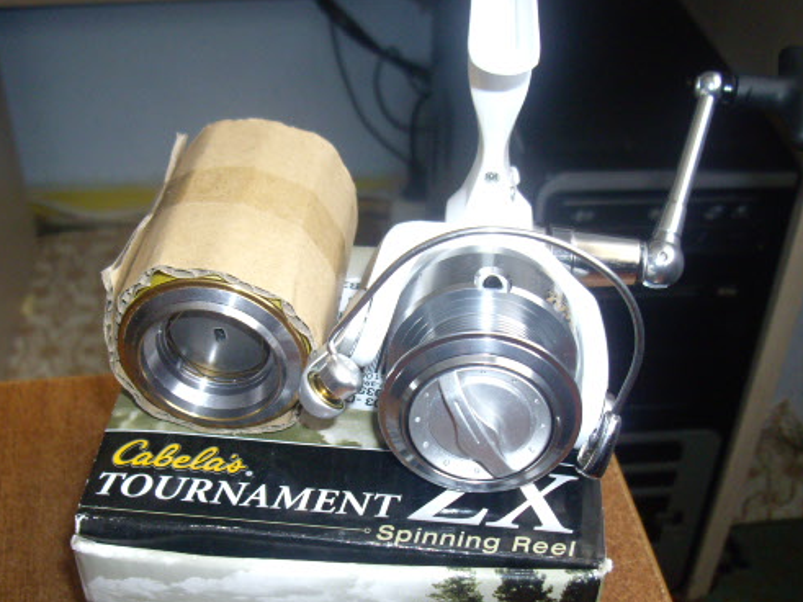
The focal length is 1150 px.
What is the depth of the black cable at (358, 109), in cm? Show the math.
Edges: (330, 21), (409, 170)
Actual size ≈ 19.8 cm
Size in the image = √((409 - 330)² + (170 - 21)²) = 169 px
Depth = focal length · actual size / size in the image = 1150 · 19.8 / 169 = 134.7 cm
